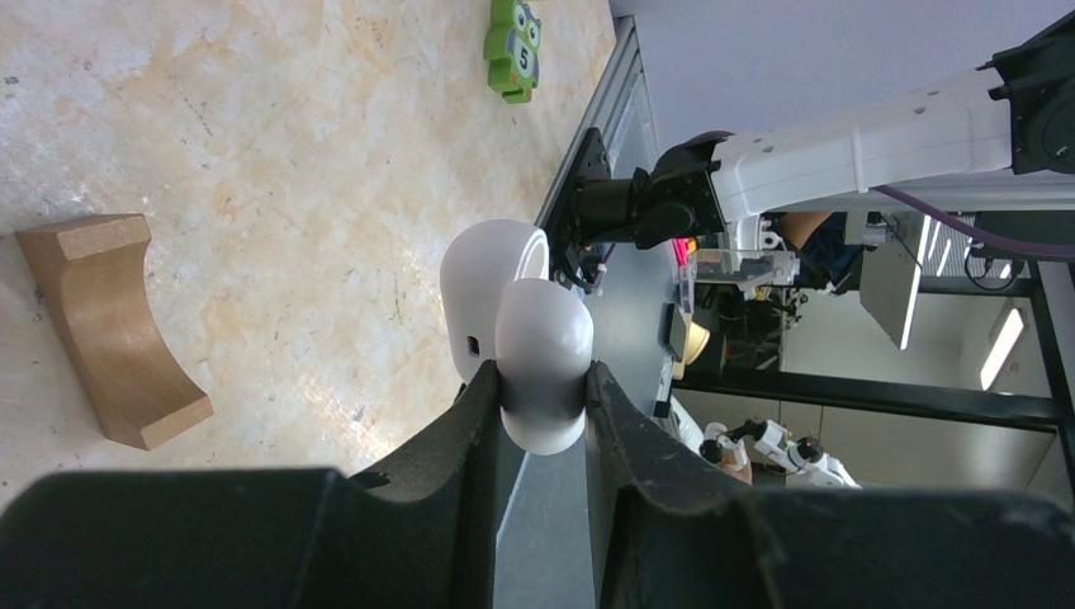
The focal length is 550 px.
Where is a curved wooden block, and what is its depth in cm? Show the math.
Location: (84, 253)
Edges: (77, 220), (172, 437)
Size in the image = √((172 − 77)² + (437 − 220)²) = 237 px
Real size ≈ 7.6 cm
Depth = focal length × real size / size in the image = 550 × 7.6 / 237 = 17.6 cm
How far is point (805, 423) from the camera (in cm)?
420.6
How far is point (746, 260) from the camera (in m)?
1.118
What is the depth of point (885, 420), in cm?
398.9
